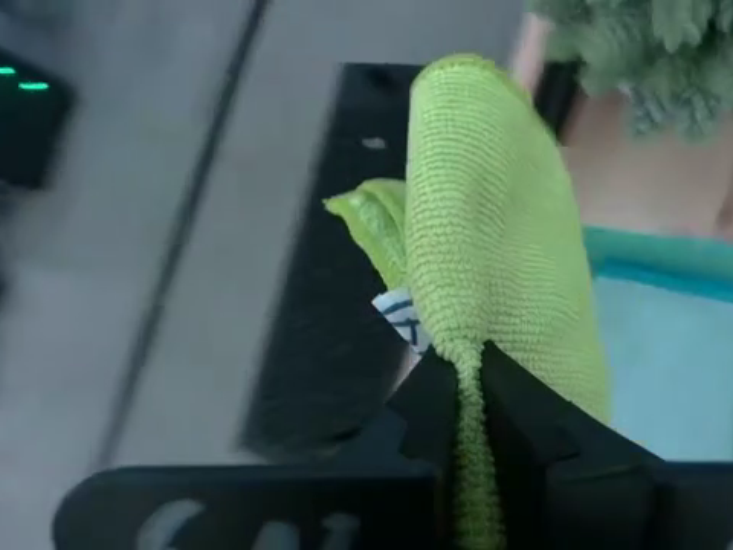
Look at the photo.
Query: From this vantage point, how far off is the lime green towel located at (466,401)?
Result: 85 mm.
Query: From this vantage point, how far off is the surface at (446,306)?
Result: 100 mm.
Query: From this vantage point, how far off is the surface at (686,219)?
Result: 251 mm.
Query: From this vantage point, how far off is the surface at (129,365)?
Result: 1652 mm.
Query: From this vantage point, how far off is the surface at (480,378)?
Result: 86 mm.
